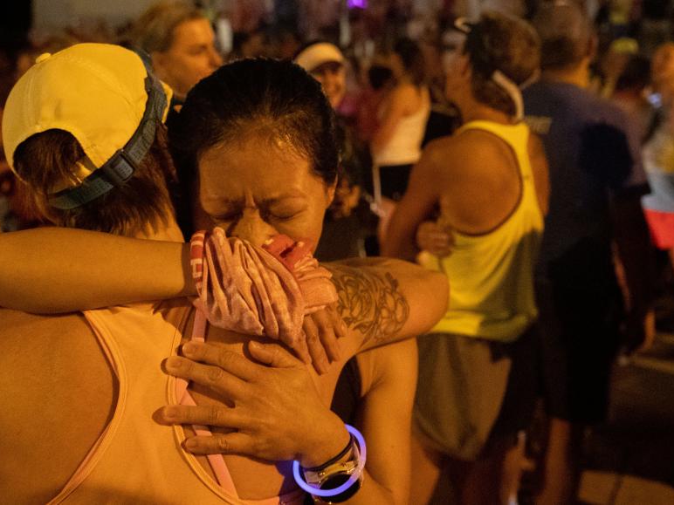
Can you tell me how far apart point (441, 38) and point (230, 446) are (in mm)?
7245

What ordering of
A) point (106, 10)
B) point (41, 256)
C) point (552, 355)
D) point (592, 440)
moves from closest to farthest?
point (41, 256), point (552, 355), point (592, 440), point (106, 10)

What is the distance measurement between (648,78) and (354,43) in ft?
20.8

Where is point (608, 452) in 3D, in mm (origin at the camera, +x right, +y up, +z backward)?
(1485, -1093, -4445)

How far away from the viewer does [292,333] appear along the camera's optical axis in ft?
3.79

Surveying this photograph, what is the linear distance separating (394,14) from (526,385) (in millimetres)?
10210

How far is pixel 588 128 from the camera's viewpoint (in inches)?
143

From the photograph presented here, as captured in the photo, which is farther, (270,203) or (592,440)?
(592,440)

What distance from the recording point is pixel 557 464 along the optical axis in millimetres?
3493

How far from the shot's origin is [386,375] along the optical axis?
5.16ft

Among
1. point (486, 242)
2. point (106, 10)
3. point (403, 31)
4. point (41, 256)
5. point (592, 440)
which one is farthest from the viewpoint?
point (106, 10)

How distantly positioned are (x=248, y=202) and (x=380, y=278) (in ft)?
1.23

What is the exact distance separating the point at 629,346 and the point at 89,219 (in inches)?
125

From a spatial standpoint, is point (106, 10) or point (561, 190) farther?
point (106, 10)

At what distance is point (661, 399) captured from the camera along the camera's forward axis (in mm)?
5122

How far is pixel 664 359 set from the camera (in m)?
5.83

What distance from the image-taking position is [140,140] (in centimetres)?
128

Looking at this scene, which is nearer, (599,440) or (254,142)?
(254,142)

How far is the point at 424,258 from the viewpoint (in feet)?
9.86

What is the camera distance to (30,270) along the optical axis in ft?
3.89

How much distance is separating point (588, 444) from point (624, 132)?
6.01ft

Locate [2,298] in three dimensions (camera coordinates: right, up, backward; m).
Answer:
(-0.51, -0.07, -1.20)

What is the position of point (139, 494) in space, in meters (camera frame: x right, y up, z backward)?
(-0.29, -0.35, -1.16)
